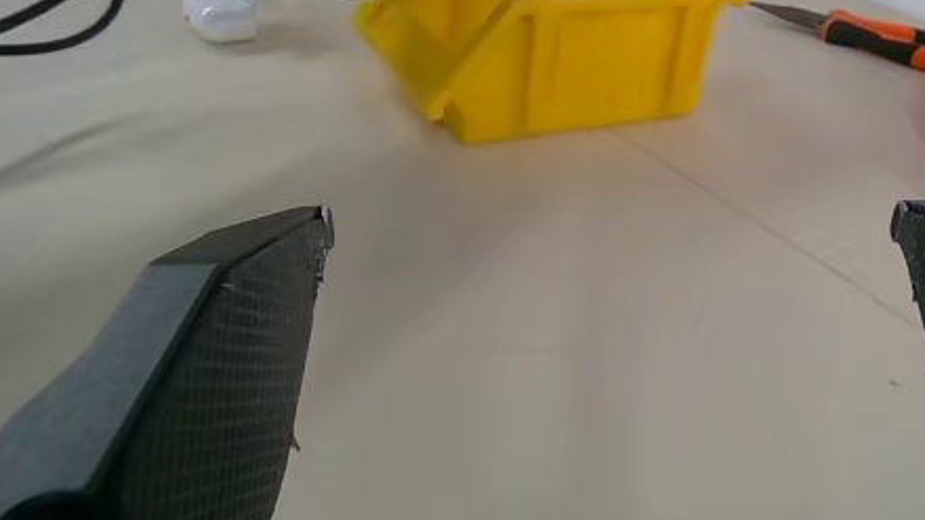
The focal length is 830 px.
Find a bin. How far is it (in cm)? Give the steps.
Pixel: (593, 43)
Edge pixels: (385, 57), (719, 12)
Span in the image = √((719 − 385)² + (57 − 12)²) = 337 px
Actual span ≈ 18.2 cm
Depth = focal length × actual span / span in the image = 830 × 18.2 / 337 = 44.8 cm
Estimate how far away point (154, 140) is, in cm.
40.1
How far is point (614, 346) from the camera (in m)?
0.319
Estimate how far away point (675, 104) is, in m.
0.485
